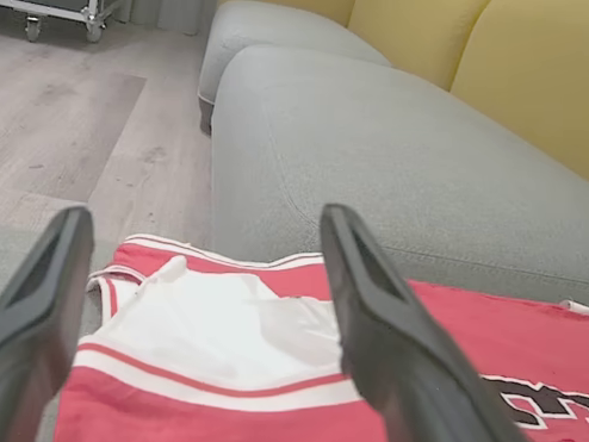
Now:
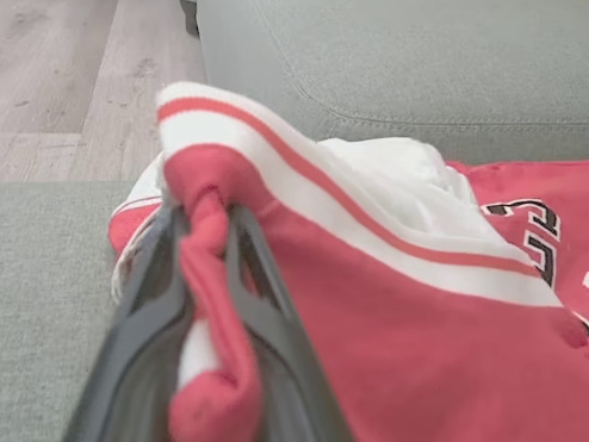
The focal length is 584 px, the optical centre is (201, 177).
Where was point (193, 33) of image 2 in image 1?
[206, 132]
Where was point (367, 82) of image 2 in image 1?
[347, 204]
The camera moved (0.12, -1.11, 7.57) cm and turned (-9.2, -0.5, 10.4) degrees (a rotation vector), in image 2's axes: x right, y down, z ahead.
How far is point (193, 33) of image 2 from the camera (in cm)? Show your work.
Same point in image 1: (206, 132)
Lens distortion: small
Corrected for the turn = (206, 132) rotated by (9.2, 0.5, -10.4) degrees = (194, 36)
Disparity in y = 36 − 33 = 3 px, too small to triangulate
Depth by eye ≈ 173.0 cm
